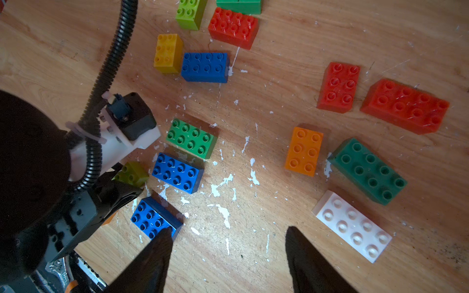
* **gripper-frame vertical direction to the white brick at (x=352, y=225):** Down
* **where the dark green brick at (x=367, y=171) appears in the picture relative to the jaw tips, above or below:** Above
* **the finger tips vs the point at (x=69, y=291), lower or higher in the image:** Higher
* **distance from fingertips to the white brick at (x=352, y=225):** 15 centimetres
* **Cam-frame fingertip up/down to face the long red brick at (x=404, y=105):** Up
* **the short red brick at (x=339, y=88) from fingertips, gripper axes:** Right: 12 centimetres, up: 6 centimetres and forward: 14 centimetres
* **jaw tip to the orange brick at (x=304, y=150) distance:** 13 centimetres
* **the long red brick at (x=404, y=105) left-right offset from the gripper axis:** Right: 18 centimetres
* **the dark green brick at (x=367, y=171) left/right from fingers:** Right: 14 centimetres
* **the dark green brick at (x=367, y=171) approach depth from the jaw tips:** 8 centimetres
